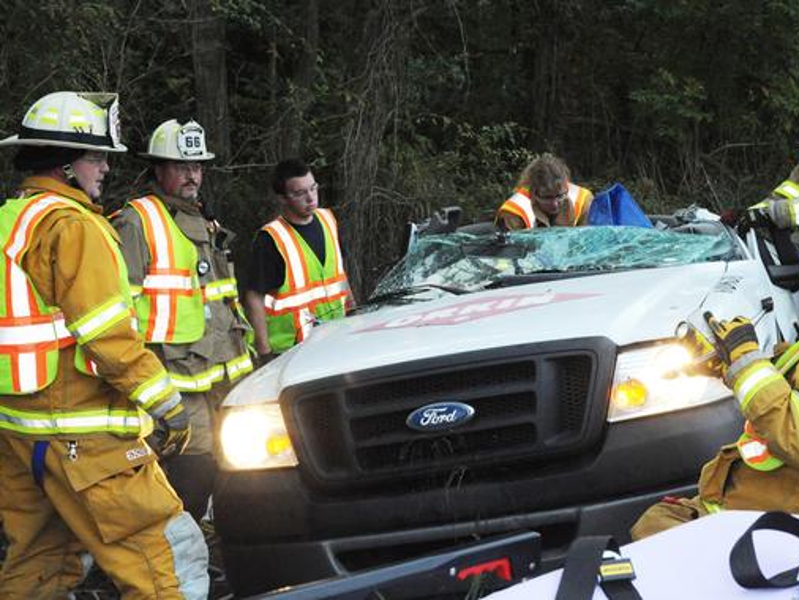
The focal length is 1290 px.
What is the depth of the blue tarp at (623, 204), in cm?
659.4
